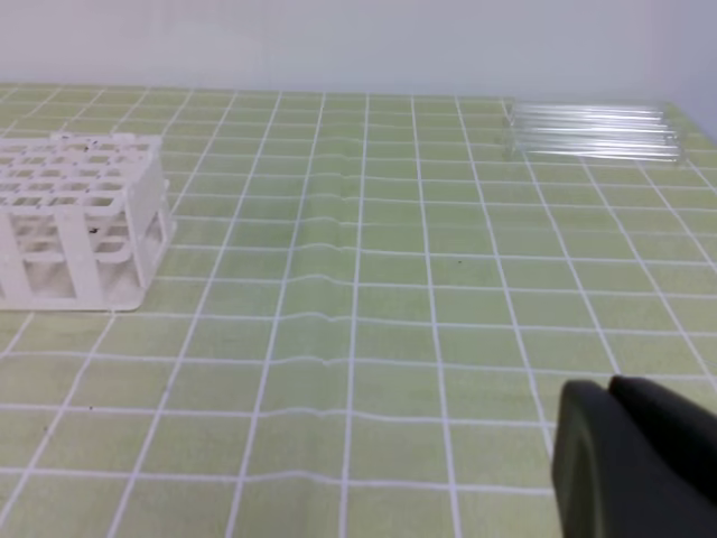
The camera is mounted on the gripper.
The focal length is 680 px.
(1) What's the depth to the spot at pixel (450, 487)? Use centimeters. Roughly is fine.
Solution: It's 29 centimeters away.
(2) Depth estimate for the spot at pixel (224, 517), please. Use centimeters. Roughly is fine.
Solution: Approximately 28 centimeters.
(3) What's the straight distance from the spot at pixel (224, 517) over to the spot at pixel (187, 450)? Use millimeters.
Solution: Straight line: 42 millimeters.
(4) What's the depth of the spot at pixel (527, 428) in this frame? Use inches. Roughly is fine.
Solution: The spot at pixel (527, 428) sits about 13 inches away.
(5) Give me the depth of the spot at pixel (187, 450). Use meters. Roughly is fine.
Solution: It's 0.31 meters away.
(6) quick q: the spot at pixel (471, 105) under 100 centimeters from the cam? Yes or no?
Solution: yes
